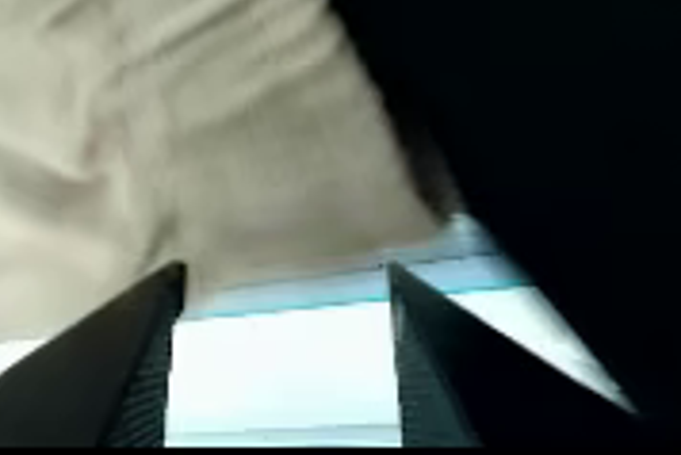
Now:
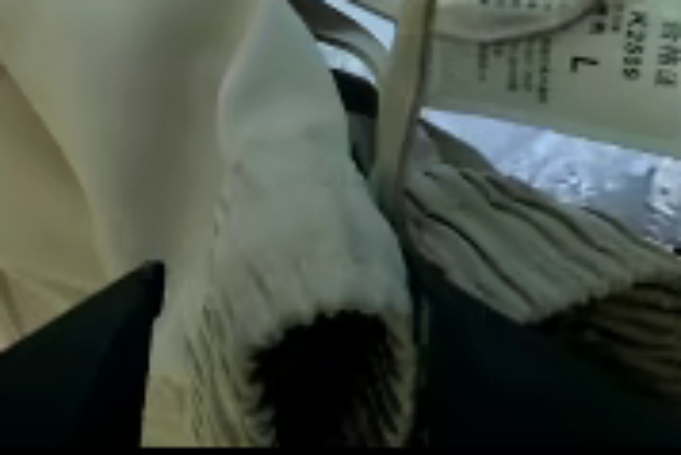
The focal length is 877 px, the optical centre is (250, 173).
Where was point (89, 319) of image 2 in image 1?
on the gripper
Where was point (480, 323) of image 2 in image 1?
on the gripper
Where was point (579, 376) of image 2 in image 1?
on the gripper
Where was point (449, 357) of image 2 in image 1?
on the gripper
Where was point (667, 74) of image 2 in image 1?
out of view
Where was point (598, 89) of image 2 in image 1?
out of view
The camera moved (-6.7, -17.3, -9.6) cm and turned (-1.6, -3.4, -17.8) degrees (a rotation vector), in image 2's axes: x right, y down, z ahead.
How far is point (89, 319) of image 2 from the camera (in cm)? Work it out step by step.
Same point in image 1: it moves with the camera, so can't triangulate
Estimated depth ≈ 13.7 cm
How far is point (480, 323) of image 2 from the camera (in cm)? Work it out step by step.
Same point in image 1: it moves with the camera, so can't triangulate
Estimated depth ≈ 13.6 cm
